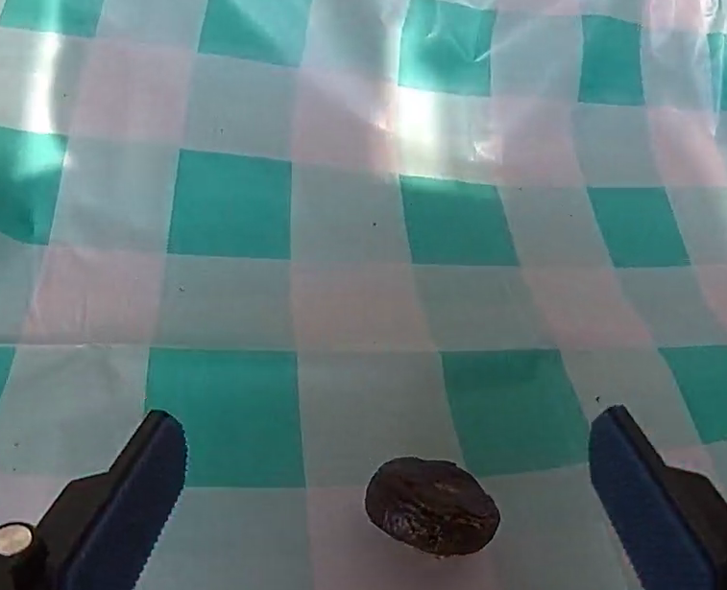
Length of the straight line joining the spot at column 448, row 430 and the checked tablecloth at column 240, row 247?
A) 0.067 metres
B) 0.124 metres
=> B) 0.124 metres
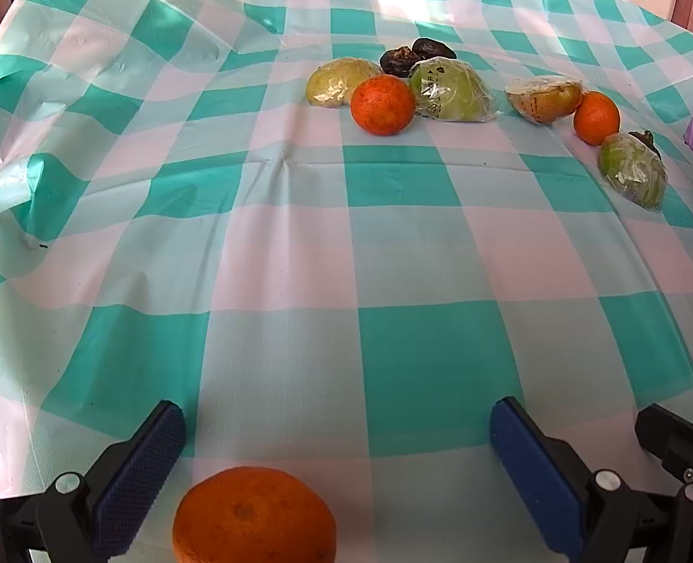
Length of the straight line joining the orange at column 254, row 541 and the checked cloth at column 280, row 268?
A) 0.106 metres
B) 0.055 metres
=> A) 0.106 metres
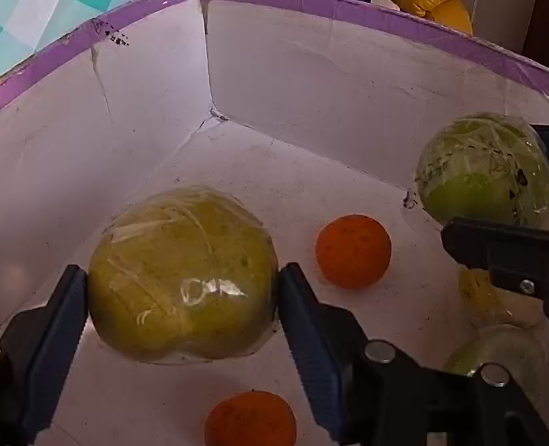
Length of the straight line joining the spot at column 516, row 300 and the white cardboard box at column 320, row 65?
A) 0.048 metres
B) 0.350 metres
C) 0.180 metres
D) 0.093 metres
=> C) 0.180 metres
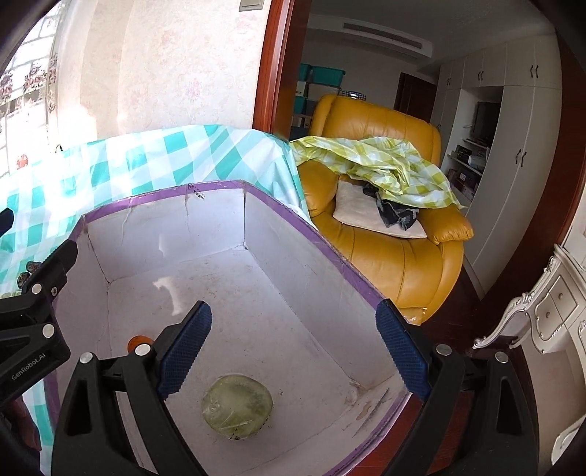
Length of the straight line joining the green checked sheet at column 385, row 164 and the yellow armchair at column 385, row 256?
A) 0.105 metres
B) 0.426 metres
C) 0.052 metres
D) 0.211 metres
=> B) 0.426 metres
